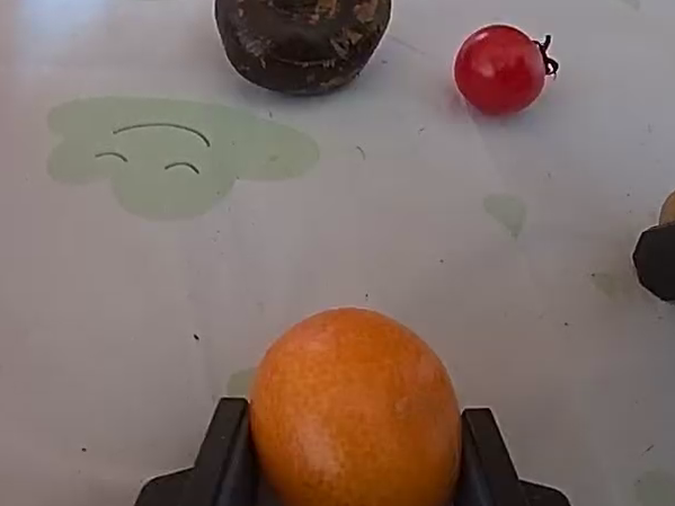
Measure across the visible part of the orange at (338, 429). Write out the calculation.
Physical size: about 3.2 cm
Endpoints: (252, 433), (459, 425)
Apparent size = sqrt((459 - 252)^2 + (433 - 425)^2) = 207 px
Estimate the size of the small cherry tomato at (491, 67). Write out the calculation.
Physical size: about 2.6 cm
Endpoints: (455, 58), (543, 82)
Apparent size = sqrt((543 - 455)^2 + (82 - 58)^2) = 91 px
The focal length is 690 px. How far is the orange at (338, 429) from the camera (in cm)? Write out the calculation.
Depth = focal length * physical size / apparent size = 690 * 3.2 / 207 = 10.7 cm
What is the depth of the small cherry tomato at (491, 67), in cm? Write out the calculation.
Depth = focal length * physical size / apparent size = 690 * 2.6 / 91 = 19.7 cm
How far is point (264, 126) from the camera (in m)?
0.18
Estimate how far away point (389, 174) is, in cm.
17.1
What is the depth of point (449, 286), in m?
0.15
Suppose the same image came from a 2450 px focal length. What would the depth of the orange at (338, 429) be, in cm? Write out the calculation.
Depth = focal length * physical size / apparent size = 2450 * 3.2 / 207 = 37.9 cm
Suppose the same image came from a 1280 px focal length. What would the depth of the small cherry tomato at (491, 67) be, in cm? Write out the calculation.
Depth = focal length * physical size / apparent size = 1280 * 2.6 / 91 = 36.6 cm
